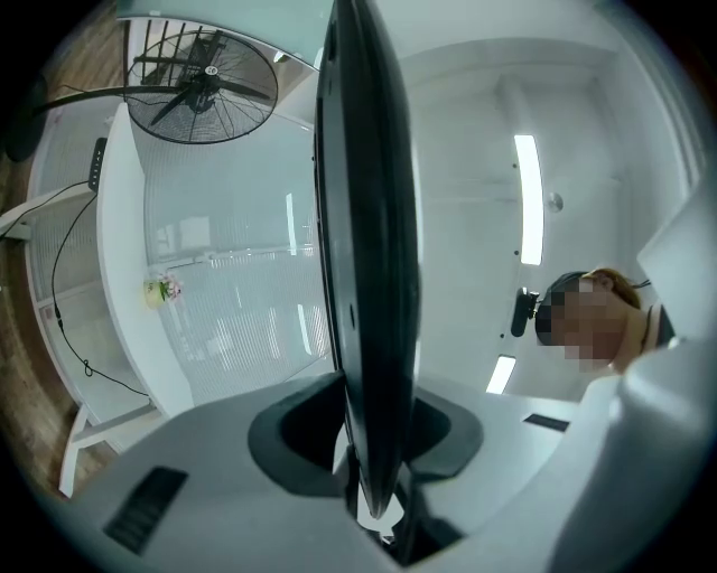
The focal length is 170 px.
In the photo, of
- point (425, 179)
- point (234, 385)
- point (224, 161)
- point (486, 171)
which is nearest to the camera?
point (224, 161)

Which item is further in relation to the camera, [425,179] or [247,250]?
[425,179]

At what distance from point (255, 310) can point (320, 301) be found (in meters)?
0.623

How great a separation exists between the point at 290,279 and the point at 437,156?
2103 millimetres

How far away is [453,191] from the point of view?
1616 mm

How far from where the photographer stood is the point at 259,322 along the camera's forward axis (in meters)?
1.094

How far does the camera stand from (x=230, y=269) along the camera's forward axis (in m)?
0.905

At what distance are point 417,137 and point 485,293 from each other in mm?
2089

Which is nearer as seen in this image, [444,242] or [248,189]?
[248,189]

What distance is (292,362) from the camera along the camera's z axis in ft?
4.426

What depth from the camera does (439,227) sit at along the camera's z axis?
1817 millimetres

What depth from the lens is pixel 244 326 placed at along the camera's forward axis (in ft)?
3.298

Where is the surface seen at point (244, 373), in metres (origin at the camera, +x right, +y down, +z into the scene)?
(-0.810, 0.616, 0.999)

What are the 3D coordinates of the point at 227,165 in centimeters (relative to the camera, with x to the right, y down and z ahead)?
(-80.7, -75.8, 75.7)

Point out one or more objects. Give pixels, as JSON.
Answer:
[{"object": "keyboard", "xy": [364, 280]}]

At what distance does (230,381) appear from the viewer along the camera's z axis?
2.980 feet

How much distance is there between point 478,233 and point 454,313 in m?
1.004

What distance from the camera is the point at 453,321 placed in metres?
1.976
